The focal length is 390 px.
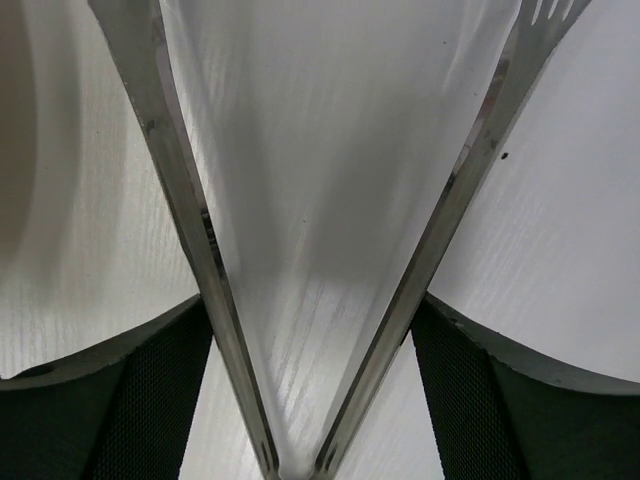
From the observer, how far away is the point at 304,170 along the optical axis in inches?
5.06

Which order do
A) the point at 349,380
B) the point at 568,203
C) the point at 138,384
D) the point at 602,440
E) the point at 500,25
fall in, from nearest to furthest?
the point at 602,440
the point at 138,384
the point at 500,25
the point at 568,203
the point at 349,380

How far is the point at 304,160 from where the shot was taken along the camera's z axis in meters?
0.127

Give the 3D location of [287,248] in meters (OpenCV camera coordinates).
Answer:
(-0.012, 0.002, 0.141)

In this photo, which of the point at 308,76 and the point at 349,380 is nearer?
the point at 308,76

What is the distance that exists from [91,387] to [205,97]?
8.6 cm

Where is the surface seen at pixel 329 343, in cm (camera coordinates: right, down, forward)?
(0.4, 4.1, 15.9)

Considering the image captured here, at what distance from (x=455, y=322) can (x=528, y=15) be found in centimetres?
8.9

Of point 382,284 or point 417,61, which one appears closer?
point 417,61

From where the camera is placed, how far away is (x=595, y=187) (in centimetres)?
13.2

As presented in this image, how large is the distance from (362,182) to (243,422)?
12.2 cm

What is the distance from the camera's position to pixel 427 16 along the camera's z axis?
0.360 feet

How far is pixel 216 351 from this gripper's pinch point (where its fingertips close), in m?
0.047

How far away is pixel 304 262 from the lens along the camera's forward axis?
0.143 meters

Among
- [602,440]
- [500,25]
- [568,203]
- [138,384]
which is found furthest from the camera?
[568,203]

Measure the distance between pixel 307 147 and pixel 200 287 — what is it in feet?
0.217

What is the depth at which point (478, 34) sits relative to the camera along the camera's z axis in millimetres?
112

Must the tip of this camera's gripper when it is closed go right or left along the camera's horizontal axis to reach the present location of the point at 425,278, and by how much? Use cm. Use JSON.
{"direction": "right", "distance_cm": 4.3}

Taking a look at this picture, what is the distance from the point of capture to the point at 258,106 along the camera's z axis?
120 millimetres

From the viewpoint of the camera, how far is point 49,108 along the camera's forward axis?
11.9 centimetres

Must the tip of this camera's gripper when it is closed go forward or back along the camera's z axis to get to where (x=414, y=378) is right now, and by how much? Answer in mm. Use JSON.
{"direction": "forward", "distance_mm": 18}

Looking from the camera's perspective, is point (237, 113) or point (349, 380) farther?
point (349, 380)

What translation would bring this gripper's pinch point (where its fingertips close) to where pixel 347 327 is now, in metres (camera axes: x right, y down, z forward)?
(0.015, 0.013, 0.006)

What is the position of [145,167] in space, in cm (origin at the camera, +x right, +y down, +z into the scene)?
(-5.7, -2.5, 12.8)

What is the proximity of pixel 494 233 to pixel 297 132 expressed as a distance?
3.05 inches

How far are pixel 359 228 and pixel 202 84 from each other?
0.223ft

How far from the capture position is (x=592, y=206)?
0.135 m
